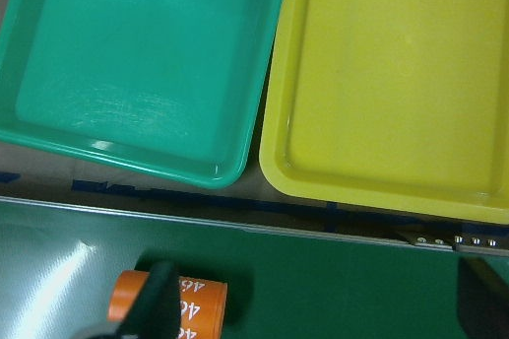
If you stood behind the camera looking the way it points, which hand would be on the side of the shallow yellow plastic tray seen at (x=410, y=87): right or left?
Right

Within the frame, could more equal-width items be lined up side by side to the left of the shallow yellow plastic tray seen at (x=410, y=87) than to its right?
Yes

